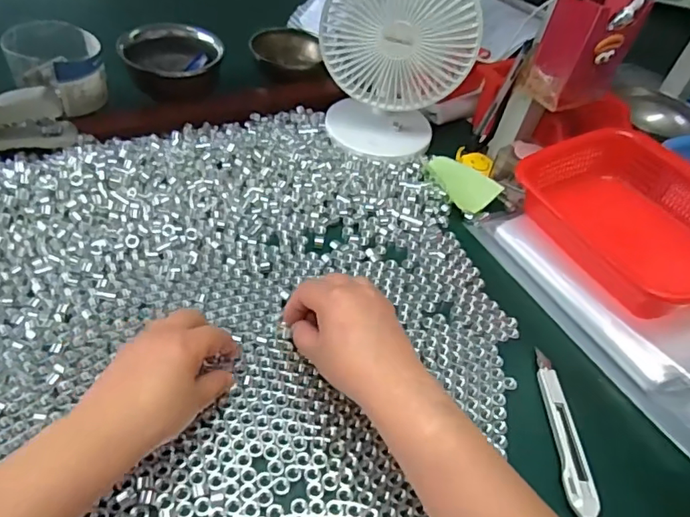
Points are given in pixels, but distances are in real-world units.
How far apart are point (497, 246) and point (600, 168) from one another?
0.15 m

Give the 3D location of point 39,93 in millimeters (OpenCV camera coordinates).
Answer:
(-304, -164, 518)

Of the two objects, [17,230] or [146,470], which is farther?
[17,230]

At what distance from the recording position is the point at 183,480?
0.35 m

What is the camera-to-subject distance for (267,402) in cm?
40.2

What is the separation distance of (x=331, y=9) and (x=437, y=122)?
211 mm

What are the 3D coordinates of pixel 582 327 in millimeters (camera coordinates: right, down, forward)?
(220, 66, 506)

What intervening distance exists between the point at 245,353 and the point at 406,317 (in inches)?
5.88

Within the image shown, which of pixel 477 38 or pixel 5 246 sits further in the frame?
pixel 477 38

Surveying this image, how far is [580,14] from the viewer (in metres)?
0.51

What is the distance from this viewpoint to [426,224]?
1.893 ft

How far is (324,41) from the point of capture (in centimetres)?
59.1

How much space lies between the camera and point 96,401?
11.47 inches

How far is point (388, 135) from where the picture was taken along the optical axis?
67.4cm

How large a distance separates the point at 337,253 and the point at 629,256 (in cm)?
26.9

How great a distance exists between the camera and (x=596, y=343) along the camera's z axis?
49.4 cm

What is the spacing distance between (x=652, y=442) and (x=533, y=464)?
110 mm

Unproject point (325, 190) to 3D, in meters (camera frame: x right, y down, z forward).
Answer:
(-0.022, -0.073, 0.585)

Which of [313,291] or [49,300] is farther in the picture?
[49,300]

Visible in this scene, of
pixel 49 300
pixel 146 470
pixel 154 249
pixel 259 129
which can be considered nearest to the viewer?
pixel 146 470

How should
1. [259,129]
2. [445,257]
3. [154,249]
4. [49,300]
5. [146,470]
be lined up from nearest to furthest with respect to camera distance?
[146,470], [49,300], [154,249], [445,257], [259,129]

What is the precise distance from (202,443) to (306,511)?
0.294 feet

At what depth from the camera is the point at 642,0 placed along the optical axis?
511 mm
